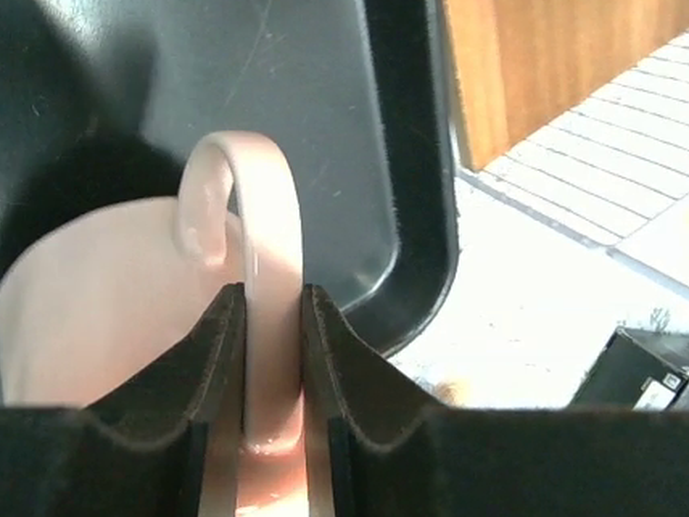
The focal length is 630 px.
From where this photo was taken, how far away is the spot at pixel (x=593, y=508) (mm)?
33 mm
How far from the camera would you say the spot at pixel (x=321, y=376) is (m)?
0.093 m
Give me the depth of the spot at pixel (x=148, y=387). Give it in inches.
3.4 in
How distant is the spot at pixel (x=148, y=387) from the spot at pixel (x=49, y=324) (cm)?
8.4 cm
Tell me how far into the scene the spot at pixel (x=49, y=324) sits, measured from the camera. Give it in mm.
154 mm
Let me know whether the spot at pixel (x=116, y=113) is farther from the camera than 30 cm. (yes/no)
no
